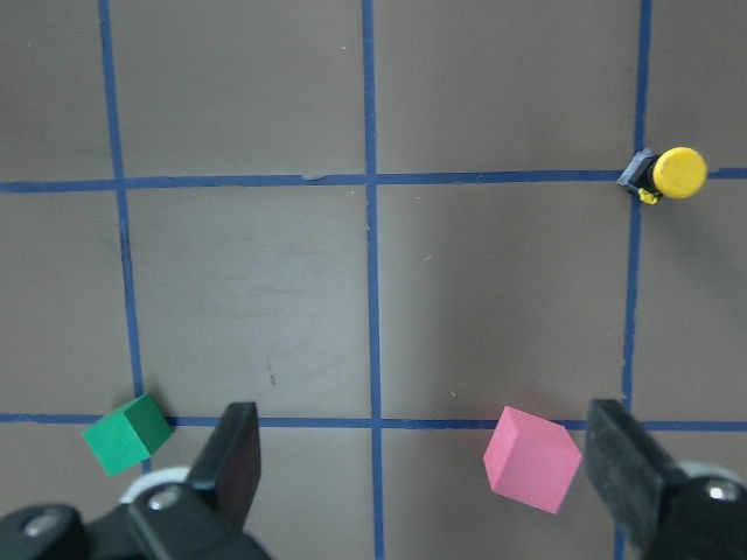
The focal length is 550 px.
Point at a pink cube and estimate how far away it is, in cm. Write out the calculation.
Location: (532, 457)
Edges: (489, 445), (574, 475)
Apparent size = sqrt((574 - 489)^2 + (475 - 445)^2) = 90 px
Real size: about 8.1 cm
Depth = focal length * real size / apparent size = 550 * 8.1 / 90 = 49.5 cm
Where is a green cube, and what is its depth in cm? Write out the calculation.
Location: (133, 431)
Edges: (114, 411), (143, 459)
Apparent size = sqrt((143 - 114)^2 + (459 - 411)^2) = 56 px
Real size: about 5.2 cm
Depth = focal length * real size / apparent size = 550 * 5.2 / 56 = 51.1 cm
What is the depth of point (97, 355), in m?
0.544
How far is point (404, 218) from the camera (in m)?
0.504
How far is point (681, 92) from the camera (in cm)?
47.2
